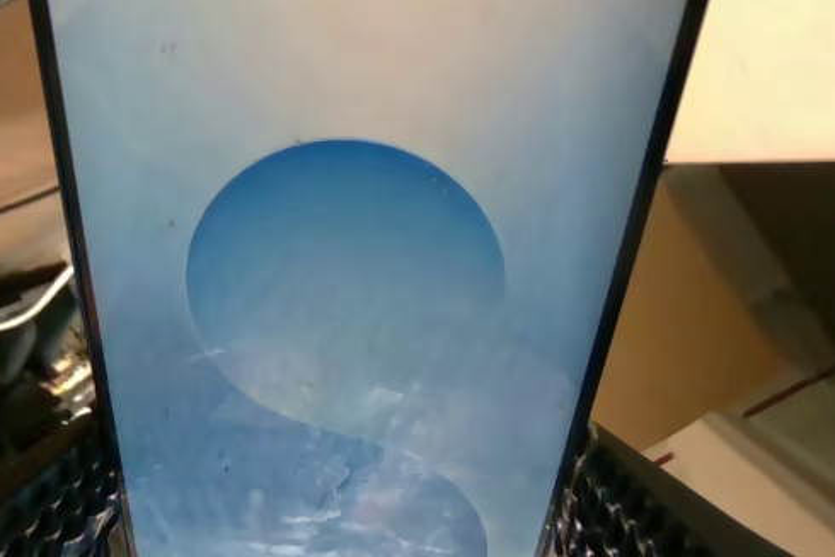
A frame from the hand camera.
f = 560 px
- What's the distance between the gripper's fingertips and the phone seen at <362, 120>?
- approximately 5.7 centimetres
